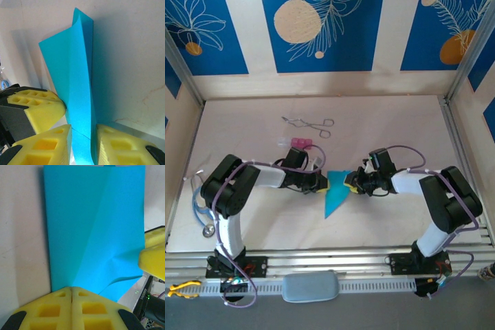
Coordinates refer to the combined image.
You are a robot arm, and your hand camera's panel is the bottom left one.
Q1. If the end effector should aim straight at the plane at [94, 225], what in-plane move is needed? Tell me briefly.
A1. Approximately 1.4 centimeters to the right and 3.9 centimeters up.

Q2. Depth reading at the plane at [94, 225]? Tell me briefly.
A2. Close to 9.5 centimeters.

